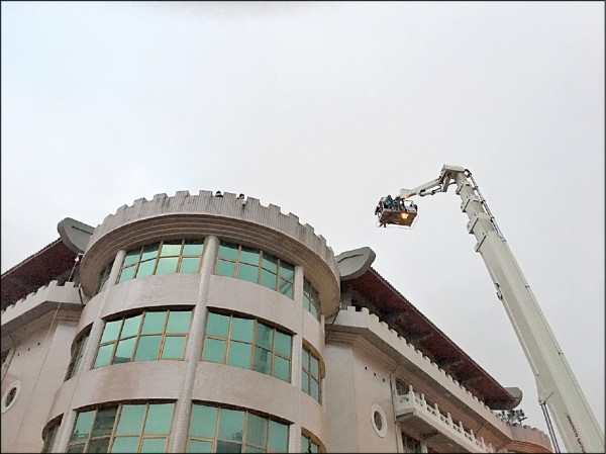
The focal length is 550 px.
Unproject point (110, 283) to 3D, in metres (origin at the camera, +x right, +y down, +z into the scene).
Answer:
(-7.57, 2.23, 21.77)

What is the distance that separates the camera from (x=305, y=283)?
79.2 ft

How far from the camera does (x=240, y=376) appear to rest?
19.1 meters

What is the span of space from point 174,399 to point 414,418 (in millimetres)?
13116

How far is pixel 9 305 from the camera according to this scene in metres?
26.2

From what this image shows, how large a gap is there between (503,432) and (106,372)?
2767 cm

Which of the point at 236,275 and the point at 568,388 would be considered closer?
the point at 568,388

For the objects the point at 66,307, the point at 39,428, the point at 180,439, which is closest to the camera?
the point at 180,439

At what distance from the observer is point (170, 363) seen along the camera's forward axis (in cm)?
1867

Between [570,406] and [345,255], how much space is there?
44.4 feet

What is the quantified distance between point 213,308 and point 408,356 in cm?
1238

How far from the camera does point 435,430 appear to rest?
27.8 meters

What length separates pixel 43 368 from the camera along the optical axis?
22125 mm

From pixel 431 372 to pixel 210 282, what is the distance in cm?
1507

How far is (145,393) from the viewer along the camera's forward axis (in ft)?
59.1

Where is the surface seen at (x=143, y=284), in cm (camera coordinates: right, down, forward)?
(-602, 218, 2092)

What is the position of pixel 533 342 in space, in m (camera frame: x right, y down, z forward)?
(7.81, 3.90, 18.72)

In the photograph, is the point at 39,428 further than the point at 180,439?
Yes

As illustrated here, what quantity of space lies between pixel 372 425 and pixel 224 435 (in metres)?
8.93

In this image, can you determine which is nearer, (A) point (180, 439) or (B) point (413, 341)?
(A) point (180, 439)

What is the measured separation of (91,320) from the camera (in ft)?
70.1

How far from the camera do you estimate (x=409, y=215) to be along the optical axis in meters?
26.5

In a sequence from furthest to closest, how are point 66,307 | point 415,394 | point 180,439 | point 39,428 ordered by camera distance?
point 415,394 → point 66,307 → point 39,428 → point 180,439
